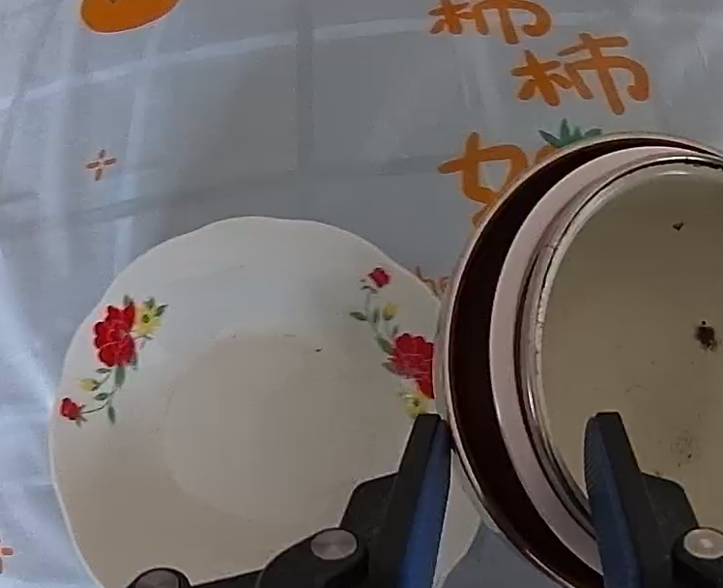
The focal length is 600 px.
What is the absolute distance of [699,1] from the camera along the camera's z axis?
1.155 ft

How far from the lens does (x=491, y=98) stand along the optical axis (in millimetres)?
322

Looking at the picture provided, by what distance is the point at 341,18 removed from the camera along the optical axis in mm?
355

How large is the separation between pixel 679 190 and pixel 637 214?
1.4cm

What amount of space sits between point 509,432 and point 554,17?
327mm

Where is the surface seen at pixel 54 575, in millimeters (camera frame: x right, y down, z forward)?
(-161, 134, 243)

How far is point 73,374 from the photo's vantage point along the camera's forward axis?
0.233 metres

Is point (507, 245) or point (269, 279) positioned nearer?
point (507, 245)

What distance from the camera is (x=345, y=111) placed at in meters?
0.324

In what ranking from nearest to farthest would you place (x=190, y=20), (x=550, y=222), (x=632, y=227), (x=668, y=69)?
(x=550, y=222), (x=632, y=227), (x=668, y=69), (x=190, y=20)

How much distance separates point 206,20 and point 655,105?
299mm

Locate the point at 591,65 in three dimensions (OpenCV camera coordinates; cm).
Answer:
(13.7, -14.3, 32.8)

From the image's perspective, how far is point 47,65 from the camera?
364 mm

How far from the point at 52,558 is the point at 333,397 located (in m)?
0.171

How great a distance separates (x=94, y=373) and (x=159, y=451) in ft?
0.141

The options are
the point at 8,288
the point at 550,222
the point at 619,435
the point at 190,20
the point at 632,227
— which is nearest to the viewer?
the point at 619,435

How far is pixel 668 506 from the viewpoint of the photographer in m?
0.082

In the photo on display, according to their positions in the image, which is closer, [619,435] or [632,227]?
[619,435]

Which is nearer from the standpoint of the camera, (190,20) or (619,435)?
(619,435)

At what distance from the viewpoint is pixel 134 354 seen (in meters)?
0.246

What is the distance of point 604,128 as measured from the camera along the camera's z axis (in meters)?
0.309

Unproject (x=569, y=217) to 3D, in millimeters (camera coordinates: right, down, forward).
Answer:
(45, -17, 124)

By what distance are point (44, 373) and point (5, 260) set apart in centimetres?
7.9
